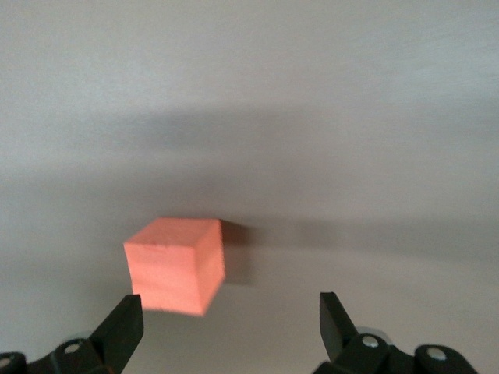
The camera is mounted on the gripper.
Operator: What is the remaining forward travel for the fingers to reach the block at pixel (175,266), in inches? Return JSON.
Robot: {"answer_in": 2.1}
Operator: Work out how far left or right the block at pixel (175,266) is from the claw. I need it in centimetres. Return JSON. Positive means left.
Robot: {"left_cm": 4.3}
